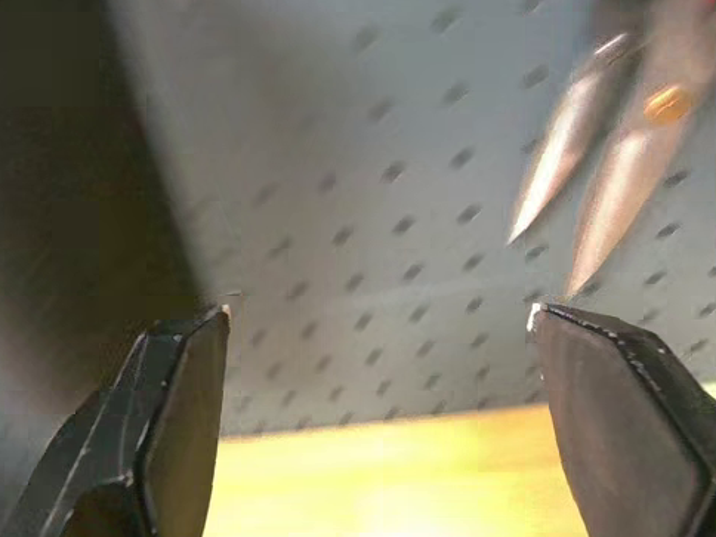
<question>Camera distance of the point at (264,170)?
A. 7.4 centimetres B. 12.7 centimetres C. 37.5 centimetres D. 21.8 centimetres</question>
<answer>D.</answer>
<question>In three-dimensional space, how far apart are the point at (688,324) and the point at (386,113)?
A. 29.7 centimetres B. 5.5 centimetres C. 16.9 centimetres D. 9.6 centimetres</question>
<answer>C.</answer>
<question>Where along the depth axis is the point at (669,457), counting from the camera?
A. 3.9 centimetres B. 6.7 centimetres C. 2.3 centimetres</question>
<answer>B.</answer>
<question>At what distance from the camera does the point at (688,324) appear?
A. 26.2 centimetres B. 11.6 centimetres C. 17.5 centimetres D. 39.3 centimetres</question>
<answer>A.</answer>
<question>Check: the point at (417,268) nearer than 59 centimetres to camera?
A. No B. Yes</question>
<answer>B.</answer>
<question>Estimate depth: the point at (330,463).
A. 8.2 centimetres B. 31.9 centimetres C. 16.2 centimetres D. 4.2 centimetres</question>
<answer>B.</answer>
